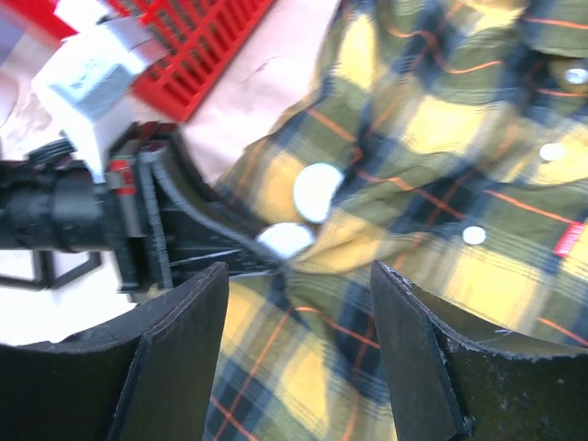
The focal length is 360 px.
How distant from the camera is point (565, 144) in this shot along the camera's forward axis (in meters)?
0.27

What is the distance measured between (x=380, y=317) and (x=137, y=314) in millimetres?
80

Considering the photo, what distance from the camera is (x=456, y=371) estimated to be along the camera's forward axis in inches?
2.61

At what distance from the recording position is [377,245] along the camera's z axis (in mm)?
270

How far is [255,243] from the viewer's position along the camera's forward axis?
251 millimetres

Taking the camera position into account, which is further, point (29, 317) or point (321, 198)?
point (29, 317)

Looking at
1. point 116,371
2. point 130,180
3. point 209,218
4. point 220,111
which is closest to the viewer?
point 116,371

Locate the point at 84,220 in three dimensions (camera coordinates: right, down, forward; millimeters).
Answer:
(-126, -3, 208)

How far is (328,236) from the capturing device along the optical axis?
0.27m

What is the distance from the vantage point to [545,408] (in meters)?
0.05

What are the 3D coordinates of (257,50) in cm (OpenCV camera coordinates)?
(-4.8, -19.3, 39.6)

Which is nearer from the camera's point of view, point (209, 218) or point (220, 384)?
point (209, 218)

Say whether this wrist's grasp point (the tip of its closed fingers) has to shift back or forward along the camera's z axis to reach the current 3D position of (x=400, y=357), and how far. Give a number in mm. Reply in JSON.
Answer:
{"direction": "back", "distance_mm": 46}

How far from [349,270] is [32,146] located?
45.9 cm

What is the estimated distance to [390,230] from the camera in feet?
0.91

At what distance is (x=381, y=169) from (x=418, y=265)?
82 millimetres

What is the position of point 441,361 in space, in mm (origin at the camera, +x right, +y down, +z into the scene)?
(29, 28, 73)

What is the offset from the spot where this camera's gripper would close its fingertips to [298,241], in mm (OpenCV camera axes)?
(-1, -7, 107)

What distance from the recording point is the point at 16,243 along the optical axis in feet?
0.71

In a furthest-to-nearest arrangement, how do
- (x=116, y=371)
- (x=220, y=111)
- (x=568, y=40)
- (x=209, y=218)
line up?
(x=220, y=111) > (x=568, y=40) > (x=209, y=218) > (x=116, y=371)

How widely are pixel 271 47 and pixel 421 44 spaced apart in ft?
0.55

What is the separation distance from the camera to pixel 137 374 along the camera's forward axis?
0.223 feet

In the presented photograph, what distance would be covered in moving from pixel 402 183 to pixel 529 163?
0.10 metres

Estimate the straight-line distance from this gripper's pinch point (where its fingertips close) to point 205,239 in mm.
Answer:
112

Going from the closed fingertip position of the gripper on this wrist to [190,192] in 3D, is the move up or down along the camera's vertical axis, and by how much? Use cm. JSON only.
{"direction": "up", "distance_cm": 3.9}

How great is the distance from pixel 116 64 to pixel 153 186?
0.219 feet

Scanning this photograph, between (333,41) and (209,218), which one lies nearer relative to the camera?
(209,218)
